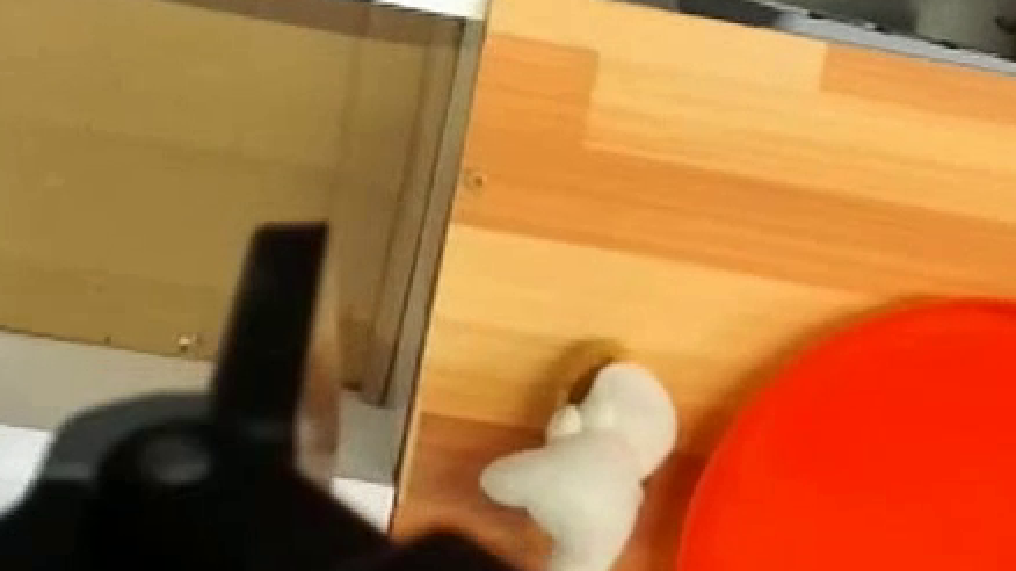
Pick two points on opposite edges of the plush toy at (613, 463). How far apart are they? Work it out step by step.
True size ≈ 5.6 cm
Endpoints: (538, 529), (676, 409)
Apparent size = √((676 - 538)² + (529 - 409)²) = 183 px
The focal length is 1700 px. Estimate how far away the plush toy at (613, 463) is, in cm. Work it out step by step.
Depth = focal length · true size / apparent size = 1700 · 5.6 / 183 = 52.0 cm
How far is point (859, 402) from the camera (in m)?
0.545
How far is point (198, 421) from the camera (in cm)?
11.8
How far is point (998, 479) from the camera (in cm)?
55.3
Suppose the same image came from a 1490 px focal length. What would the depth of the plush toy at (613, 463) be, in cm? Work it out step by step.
Depth = focal length · true size / apparent size = 1490 · 5.6 / 183 = 45.6 cm
